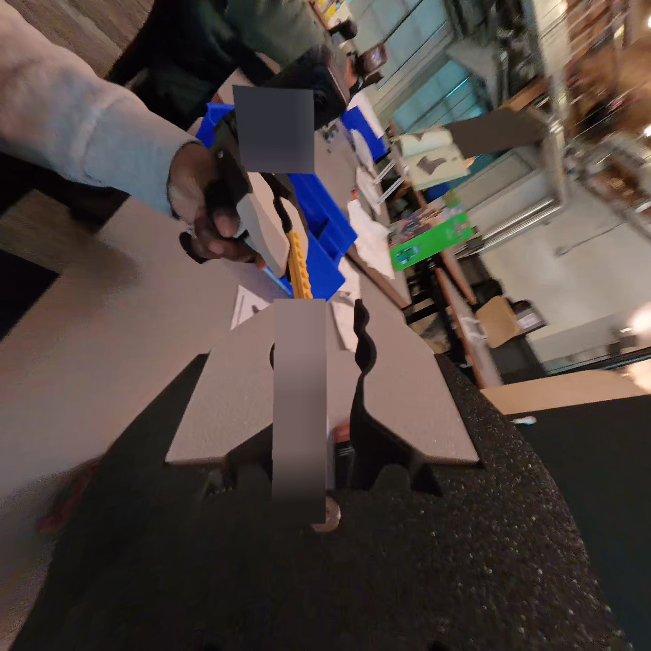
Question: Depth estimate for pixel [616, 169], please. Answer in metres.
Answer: 3.908 metres

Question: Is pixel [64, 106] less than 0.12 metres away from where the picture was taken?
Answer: nope

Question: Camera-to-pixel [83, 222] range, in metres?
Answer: 0.929 metres

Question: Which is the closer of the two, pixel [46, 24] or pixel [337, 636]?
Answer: pixel [337, 636]

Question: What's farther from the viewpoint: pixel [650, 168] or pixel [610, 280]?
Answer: pixel [610, 280]

